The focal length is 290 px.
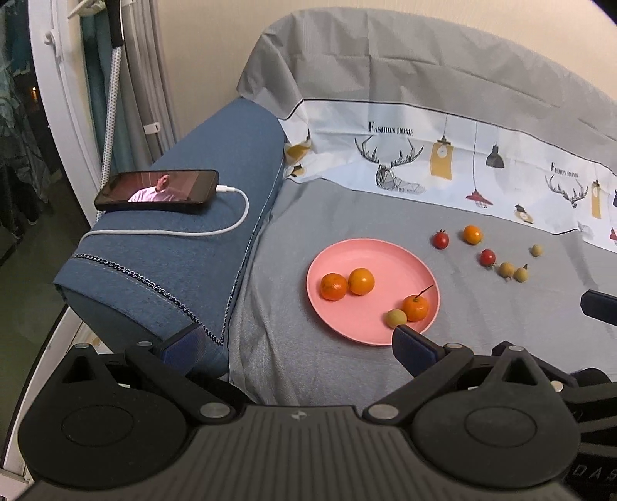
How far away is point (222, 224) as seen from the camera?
330 millimetres

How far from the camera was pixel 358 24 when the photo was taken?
0.538 metres

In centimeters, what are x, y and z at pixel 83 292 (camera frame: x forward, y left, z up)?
(21.7, 21.1, -3.3)

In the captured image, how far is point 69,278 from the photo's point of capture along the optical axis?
0.734ft

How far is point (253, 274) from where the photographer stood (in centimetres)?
40.8

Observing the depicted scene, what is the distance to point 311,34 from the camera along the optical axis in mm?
565

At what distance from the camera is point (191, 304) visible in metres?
0.270

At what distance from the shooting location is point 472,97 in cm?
57.7

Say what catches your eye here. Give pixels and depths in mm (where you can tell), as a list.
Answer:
- blue padded armrest (185,246): 288 mm
- pink plate (385,262): 457 mm
- pale round fruit (396,318)
- printed cloth (443,162): 675 mm
- phone (158,190): 314 mm

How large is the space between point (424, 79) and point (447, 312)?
580mm

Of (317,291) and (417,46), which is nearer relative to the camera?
(317,291)

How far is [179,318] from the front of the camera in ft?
0.821

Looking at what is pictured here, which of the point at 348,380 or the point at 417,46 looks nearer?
the point at 348,380

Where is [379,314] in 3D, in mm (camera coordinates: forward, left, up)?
(391, -111, -80)

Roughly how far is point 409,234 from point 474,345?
25.2cm

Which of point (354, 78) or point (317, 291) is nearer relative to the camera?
point (317, 291)

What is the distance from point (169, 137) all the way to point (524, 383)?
113.9cm

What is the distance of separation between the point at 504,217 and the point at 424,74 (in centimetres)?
41.3
